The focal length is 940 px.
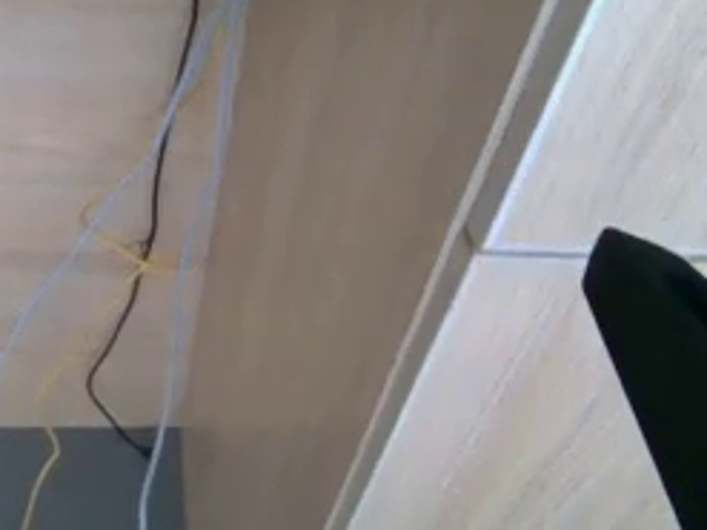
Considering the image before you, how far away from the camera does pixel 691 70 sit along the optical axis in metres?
0.35

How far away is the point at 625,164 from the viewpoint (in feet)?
1.25

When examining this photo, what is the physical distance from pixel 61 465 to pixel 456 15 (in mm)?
913

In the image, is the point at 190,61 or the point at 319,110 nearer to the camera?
the point at 319,110

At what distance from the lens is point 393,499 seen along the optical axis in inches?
21.09

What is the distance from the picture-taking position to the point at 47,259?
991 mm

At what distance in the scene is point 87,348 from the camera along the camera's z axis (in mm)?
1102

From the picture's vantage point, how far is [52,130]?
87.7 centimetres

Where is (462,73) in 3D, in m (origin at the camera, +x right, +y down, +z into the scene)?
(0.043, -0.078, 0.407)

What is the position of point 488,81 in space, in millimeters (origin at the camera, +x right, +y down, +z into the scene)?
(50, -70, 383)

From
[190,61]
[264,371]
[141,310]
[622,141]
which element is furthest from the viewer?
[141,310]

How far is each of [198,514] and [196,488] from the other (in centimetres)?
3.4

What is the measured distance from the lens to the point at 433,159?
43.3 centimetres

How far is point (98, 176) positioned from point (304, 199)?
37.0cm

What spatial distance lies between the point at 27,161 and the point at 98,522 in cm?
47.5

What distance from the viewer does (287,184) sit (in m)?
0.68

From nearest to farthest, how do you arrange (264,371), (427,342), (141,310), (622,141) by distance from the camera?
1. (622,141)
2. (427,342)
3. (264,371)
4. (141,310)

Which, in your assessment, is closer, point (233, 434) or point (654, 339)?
point (654, 339)

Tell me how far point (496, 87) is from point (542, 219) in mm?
56

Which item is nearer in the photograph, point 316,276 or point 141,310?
point 316,276

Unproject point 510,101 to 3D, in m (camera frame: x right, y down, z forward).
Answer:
(0.056, -0.060, 0.371)

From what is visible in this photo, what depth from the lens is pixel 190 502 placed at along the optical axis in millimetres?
1102
